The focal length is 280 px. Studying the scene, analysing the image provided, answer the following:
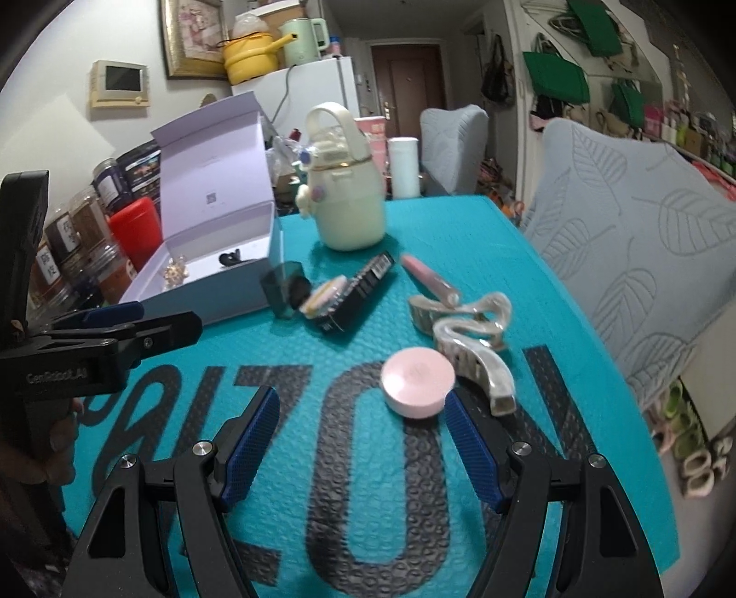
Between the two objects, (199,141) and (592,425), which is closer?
(592,425)

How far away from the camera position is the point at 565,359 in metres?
0.19

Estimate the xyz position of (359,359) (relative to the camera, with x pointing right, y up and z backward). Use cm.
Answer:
(-0.2, -3.7, -22.8)

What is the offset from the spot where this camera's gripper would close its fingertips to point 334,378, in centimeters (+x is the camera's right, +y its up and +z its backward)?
(-2.3, -1.4, -8.6)

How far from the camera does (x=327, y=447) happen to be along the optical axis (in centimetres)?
17.1

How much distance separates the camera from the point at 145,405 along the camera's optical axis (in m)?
0.21

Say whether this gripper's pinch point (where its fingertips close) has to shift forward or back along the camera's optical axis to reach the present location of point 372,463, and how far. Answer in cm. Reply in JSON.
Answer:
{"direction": "forward", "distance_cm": 3.0}

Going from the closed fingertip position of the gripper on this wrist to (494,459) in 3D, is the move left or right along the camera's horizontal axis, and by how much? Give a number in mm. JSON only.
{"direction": "right", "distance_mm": 36}

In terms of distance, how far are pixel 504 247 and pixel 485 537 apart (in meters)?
0.32

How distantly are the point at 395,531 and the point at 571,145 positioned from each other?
54.3 centimetres

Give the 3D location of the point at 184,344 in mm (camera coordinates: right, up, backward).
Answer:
(-94, -16, -128)

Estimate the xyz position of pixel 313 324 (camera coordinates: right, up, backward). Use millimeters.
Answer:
(-47, -10, -268)

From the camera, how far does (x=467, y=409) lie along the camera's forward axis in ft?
0.30

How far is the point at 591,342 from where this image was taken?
0.620ft

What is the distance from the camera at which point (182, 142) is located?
1.332 ft

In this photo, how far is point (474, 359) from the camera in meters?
0.17

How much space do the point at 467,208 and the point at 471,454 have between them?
43.1 centimetres

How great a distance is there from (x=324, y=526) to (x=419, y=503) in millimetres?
57

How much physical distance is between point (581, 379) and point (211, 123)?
2.228 ft

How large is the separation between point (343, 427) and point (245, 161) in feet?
1.53

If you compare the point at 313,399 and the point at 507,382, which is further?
the point at 313,399

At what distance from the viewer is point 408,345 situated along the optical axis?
231 mm

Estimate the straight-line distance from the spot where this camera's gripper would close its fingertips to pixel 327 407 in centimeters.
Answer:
7.8

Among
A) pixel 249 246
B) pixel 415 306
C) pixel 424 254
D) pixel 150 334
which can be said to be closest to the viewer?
pixel 150 334

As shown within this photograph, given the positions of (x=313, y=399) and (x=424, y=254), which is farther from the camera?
(x=424, y=254)

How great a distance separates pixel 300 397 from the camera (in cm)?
20.5

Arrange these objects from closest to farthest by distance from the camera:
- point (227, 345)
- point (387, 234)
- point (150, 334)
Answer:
point (150, 334) < point (227, 345) < point (387, 234)
